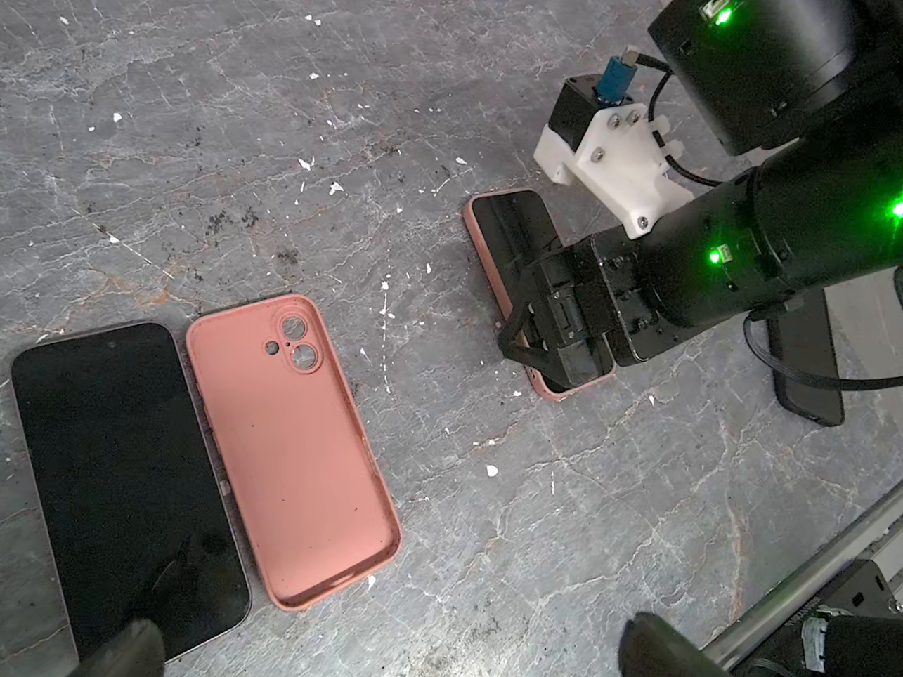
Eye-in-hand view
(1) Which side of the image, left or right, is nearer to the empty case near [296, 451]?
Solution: Left
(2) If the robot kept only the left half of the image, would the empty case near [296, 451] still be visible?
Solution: Yes
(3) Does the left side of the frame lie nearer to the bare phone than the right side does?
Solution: Yes
